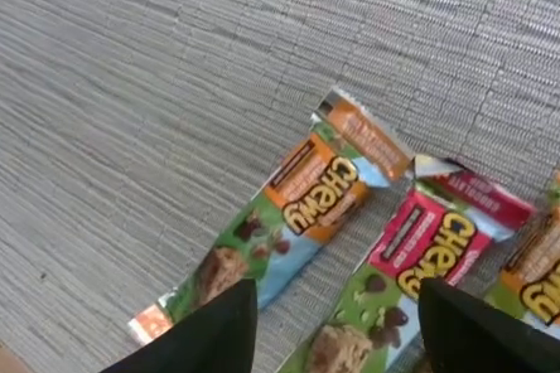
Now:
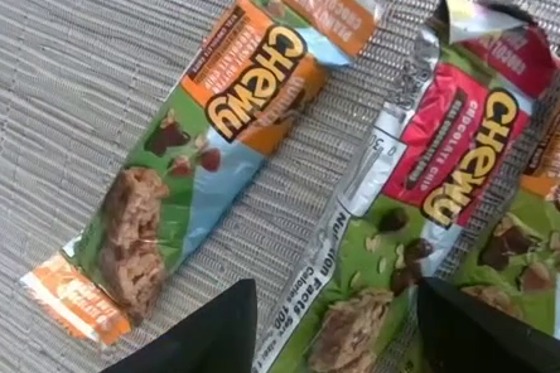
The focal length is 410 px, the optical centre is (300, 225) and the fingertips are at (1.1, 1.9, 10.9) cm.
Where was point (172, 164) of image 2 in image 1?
[253, 249]
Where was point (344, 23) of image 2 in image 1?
[387, 157]
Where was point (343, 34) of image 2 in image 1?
[386, 165]
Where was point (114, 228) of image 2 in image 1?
[204, 292]
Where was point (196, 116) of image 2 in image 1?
[274, 216]
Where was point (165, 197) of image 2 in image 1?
[246, 272]
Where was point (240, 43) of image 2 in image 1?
[310, 167]
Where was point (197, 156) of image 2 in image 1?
[273, 245]
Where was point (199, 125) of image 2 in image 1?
[276, 222]
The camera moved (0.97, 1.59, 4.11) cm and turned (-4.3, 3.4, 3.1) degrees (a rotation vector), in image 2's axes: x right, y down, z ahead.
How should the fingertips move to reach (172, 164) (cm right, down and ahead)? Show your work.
Same point in image 1: (253, 249)
Lens distortion: small
With the camera's turn undone = (253, 249) rotated by (4.3, -3.4, -3.1) degrees = (229, 221)
Shift in x = 229 - 172 = 57 px
Pixels from centre = 229 - 300 = -71 px
Depth = (focal length * move right - pixels from centre * move ahead) / shift = (410 * 0.97 - (-71) * 4.11) / 57 = (397.7 - (-291.81)) / 57 = 689.51 / 57 = 12.1 cm
Right of the camera = (x - centre x) * depth / focal length = (172 - 300) * 12.1 / 410 = -3.8 cm
Down from the camera = (y - centre y) * depth / focal length = (164 - 225) * 12.1 / 410 = -1.8 cm
From the fingertips = (right, down, depth) - fingertips = (-3.8, -1.8, 12.1) - (1.1, 1.9, 10.9) = (-4.9, -3.7, 1.2) cm
Between the fingers? no
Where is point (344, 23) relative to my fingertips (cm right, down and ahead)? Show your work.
Same point in image 1: (387, 157)
Lens distortion: small
With the camera's turn undone = (387, 157) rotated by (4.3, -3.4, -3.1) degrees = (358, 122)
Shift in y = 122 - 23 = 99 px
Pixels from centre = 122 - 225 = -103 px
Depth = (focal length * move down - pixels from centre * move ahead) / shift = (410 * 1.59 - (-103) * 4.11) / 99 = (651.9 - (-423.33)) / 99 = 1075.23 / 99 = 10.9 cm
Right of the camera = (x - centre x) * depth / focal length = (344 - 300) * 10.9 / 410 = 1.2 cm
Down from the camera = (y - centre y) * depth / focal length = (23 - 225) * 10.9 / 410 = -5.4 cm
From the fingertips = (right, down, depth) - fingertips = (1.2, -5.4, 10.9) - (1.1, 1.9, 10.9) = (0.1, -7.3, 0.0) cm
Between the fingers? no
